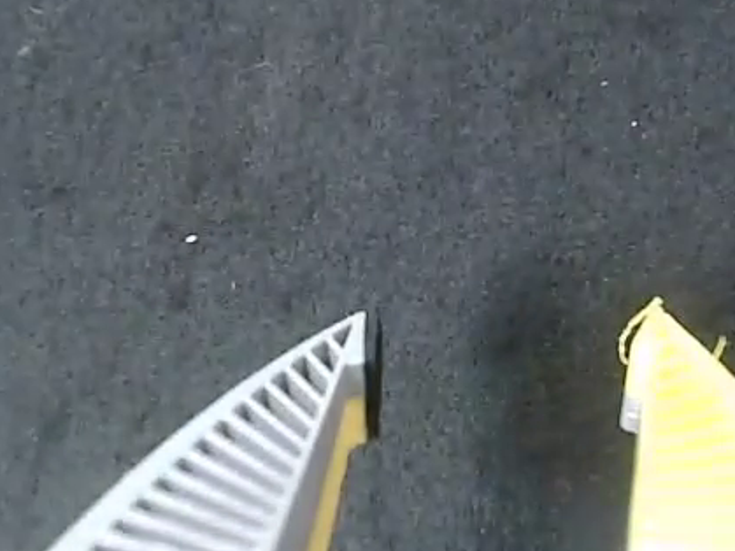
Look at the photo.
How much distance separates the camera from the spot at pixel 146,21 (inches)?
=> 6.8
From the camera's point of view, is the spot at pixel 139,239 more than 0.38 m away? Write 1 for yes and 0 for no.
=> 0
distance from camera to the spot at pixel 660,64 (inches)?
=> 5.6
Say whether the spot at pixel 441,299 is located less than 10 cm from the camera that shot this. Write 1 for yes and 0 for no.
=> 0
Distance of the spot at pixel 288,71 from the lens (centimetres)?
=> 16.4
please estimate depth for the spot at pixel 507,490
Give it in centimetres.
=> 14.7
